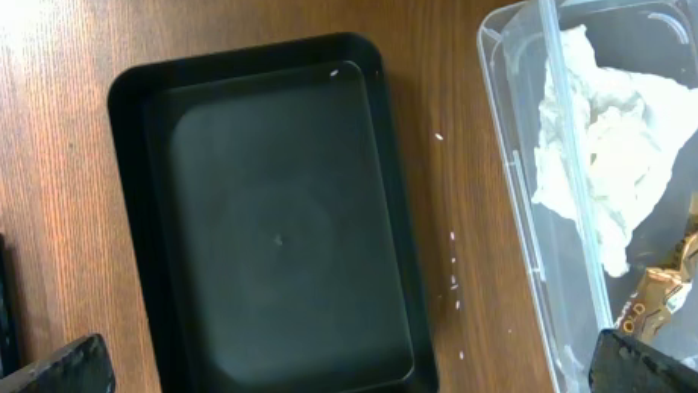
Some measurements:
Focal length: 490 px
I want to know how far the spot at pixel <651, 31> is from the camera. (in centimeters) Just the number.

39.3

I want to know how far the spot at pixel <264, 378> is from the camera. (in centimeters) Just the number.

38.0

depth of the spot at pixel <323, 72>
(in centimeters) Just the number.

37.6

How far is the spot at pixel <231, 40> from me, looking through this camera? (in centimeters) Just the number.

37.0

Camera-to-spot at pixel <279, 211> range? (in centimeters) Just the number.

37.7

How far off is the spot at pixel <64, 11> from whoever took this picture? (in centimeters) Just the number.

36.2

If you stretched a string from the spot at pixel <52, 211> straight to the spot at pixel <323, 72>, how long would it be? (in centimeters) Just the number.

22.5

